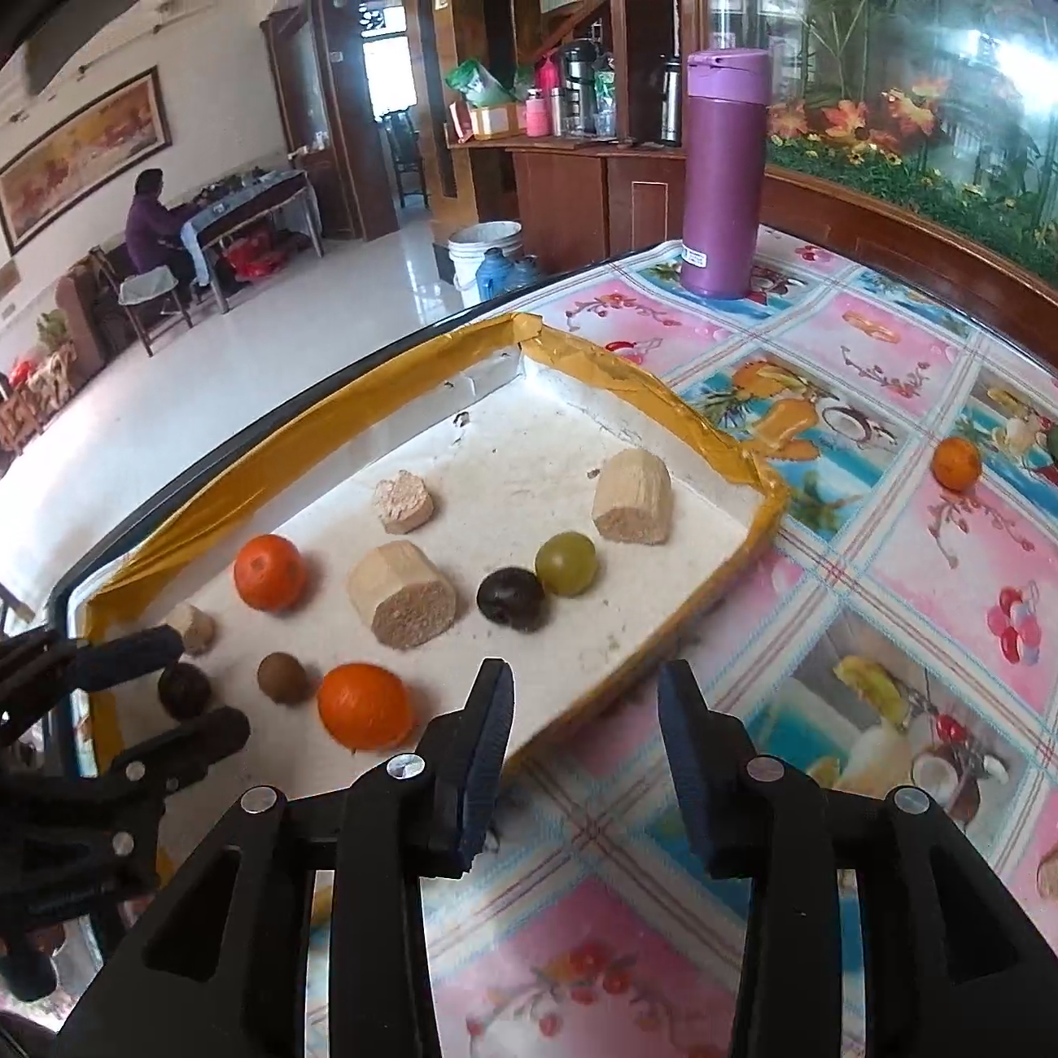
The purple flask near (713, 196) is staying where it is; to get the green grape near (568, 560) there, must it go farther from the camera or closer to it? -> farther
Picture-wise, is the purple flask near (713, 196) up or down from the green grape near (568, 560)? -> up
Quick check: is the green grape near (568, 560) less than 0.5 in wide? -> Nope.
answer left or right: which way must the purple flask near (713, 196) move to be horizontally centred in the image? -> left
